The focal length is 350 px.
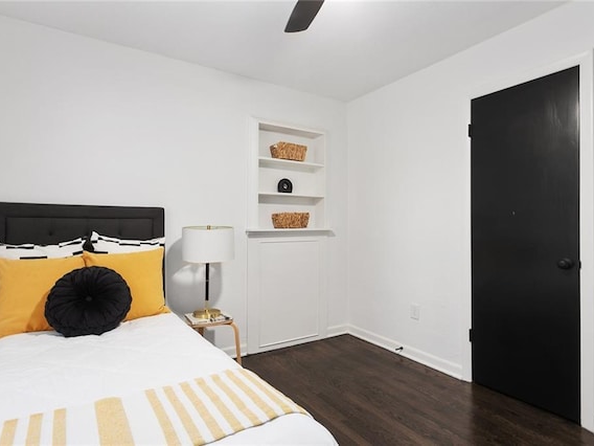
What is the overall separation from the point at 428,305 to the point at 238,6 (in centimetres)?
276

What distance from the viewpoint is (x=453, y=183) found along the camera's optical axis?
295cm

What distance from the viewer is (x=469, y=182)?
283 cm

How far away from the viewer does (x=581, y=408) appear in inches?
85.9

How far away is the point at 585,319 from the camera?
218 cm

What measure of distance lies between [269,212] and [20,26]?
2.41 meters

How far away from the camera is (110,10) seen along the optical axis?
2266mm

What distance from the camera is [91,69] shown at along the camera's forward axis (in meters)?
2.60

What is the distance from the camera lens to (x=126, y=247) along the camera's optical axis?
94.1 inches

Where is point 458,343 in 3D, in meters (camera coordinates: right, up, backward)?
(1.30, -0.98, -2.90)

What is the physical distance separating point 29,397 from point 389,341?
3001 millimetres

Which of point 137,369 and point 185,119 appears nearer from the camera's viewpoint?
point 137,369

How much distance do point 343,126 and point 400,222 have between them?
1.34 m

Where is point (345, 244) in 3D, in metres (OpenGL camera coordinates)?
(0.55, -0.24, -4.03)

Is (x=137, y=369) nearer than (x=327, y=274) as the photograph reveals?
Yes

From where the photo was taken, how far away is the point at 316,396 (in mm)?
2506

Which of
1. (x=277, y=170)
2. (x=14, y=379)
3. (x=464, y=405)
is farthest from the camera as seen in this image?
(x=277, y=170)

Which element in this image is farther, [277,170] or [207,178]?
[277,170]

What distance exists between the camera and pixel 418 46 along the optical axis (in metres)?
2.80

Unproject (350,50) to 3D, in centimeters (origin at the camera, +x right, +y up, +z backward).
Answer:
(43, 139, -285)

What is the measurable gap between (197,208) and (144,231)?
51cm

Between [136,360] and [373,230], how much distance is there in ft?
8.89

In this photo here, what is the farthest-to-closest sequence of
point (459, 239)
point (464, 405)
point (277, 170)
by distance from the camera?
point (277, 170)
point (459, 239)
point (464, 405)
